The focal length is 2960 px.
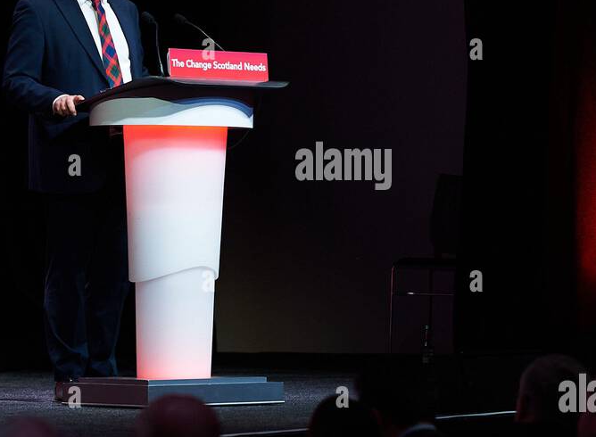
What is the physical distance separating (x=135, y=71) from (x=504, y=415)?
1578mm

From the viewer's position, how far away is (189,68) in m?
7.46

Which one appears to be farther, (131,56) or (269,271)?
(269,271)

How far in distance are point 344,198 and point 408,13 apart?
3.12 feet

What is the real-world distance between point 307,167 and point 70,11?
5833 mm

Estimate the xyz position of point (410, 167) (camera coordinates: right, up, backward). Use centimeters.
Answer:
(54, 25, -1421)

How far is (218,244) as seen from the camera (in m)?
7.75

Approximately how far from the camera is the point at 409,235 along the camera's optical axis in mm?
14213

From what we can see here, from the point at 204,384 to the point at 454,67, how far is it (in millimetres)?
6636

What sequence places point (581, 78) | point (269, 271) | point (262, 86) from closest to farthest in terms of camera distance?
1. point (262, 86)
2. point (581, 78)
3. point (269, 271)

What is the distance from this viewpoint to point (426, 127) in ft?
46.6

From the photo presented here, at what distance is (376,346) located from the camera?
559 inches

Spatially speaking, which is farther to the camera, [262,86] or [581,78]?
[581,78]

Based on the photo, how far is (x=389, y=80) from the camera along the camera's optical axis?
561 inches

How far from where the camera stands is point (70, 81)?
8.56 metres

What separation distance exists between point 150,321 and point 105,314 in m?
0.80

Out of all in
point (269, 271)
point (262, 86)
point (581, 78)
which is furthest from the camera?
point (269, 271)

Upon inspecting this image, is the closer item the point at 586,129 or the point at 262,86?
the point at 262,86

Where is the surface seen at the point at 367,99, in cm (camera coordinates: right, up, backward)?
(33, 57, -1428)

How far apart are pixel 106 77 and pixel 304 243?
5.94 m

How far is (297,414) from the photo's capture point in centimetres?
767

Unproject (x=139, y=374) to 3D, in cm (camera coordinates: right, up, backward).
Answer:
(-42, -41, -785)

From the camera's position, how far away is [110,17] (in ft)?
28.4
